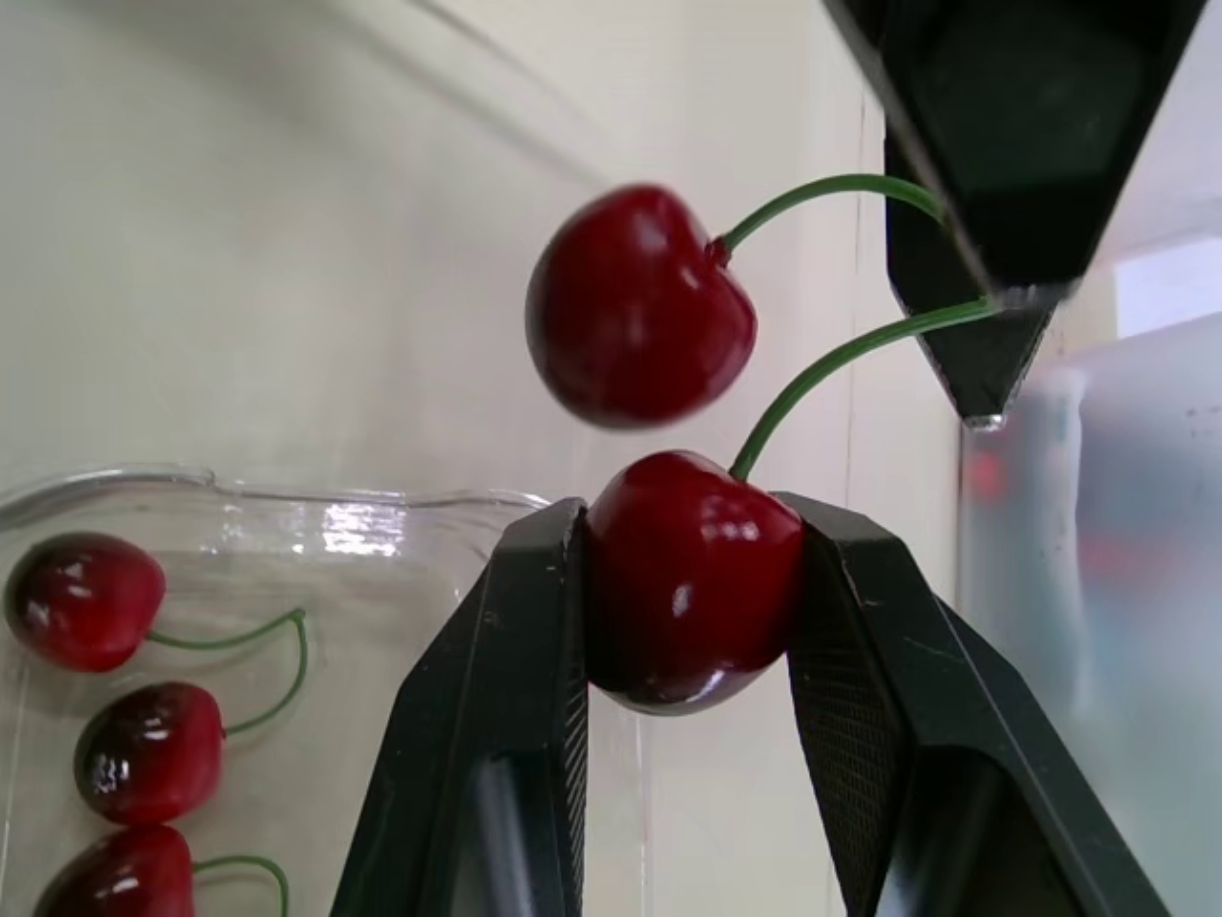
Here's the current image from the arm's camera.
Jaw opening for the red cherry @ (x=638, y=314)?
2.9cm
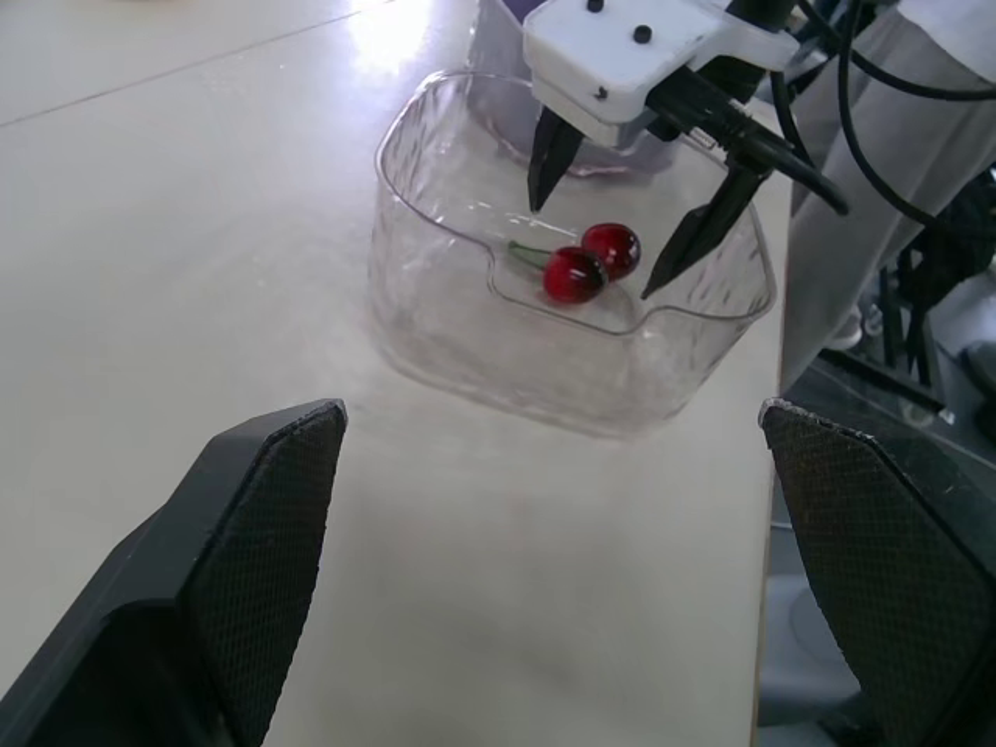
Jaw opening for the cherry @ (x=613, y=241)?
2.9cm
